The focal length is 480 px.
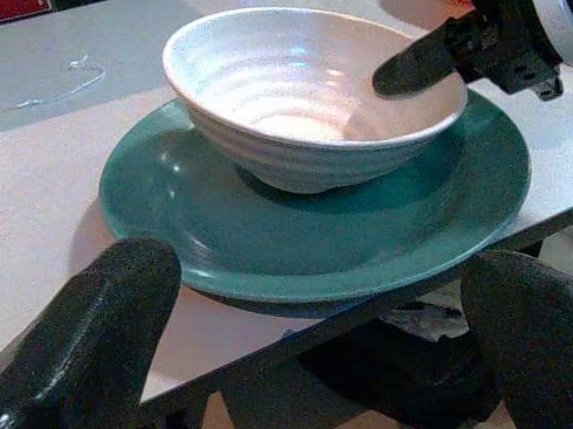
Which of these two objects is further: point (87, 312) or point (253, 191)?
point (253, 191)

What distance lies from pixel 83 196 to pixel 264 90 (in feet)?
0.430

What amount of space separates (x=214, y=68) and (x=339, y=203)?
110 mm

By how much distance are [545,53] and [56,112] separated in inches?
14.32

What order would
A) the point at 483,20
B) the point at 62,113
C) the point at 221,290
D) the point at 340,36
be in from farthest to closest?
the point at 62,113 → the point at 340,36 → the point at 483,20 → the point at 221,290

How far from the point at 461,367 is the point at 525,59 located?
67.0 centimetres

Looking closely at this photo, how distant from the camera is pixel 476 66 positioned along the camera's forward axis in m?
0.242

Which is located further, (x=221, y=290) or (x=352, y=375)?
(x=352, y=375)

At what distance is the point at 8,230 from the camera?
277 millimetres

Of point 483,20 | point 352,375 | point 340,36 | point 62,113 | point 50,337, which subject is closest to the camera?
point 50,337

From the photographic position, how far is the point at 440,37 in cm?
25.4

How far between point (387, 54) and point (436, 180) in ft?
0.284

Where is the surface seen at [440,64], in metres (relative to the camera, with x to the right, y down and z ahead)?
(0.082, -0.080, 0.256)

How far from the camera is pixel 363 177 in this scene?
232 millimetres

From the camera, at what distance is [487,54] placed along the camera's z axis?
0.771 ft

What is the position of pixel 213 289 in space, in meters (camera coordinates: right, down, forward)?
(-0.030, 0.031, 0.197)

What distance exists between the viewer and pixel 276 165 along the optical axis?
221mm

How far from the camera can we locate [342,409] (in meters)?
0.848

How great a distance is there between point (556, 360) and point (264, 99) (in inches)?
9.97

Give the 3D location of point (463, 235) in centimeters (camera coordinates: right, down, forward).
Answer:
(8.1, 1.0, 21.9)

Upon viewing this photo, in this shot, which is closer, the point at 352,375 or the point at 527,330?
the point at 527,330

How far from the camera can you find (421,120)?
265 millimetres

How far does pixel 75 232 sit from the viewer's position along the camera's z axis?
26.7 centimetres
